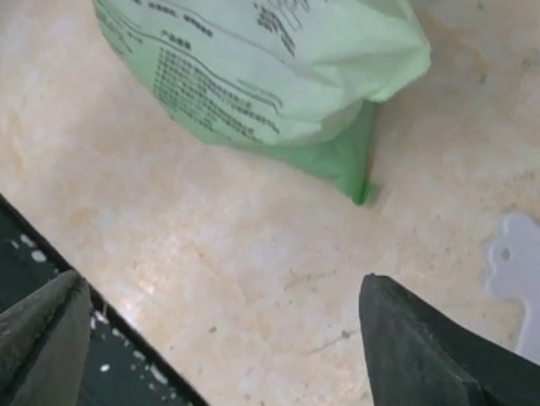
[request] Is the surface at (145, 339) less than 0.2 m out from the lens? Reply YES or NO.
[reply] NO
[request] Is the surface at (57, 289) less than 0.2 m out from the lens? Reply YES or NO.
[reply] YES
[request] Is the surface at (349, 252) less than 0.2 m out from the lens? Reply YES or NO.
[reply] NO
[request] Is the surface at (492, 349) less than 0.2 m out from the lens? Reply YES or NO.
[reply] YES
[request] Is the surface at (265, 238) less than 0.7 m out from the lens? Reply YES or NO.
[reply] YES
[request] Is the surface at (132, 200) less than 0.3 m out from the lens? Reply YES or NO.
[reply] NO
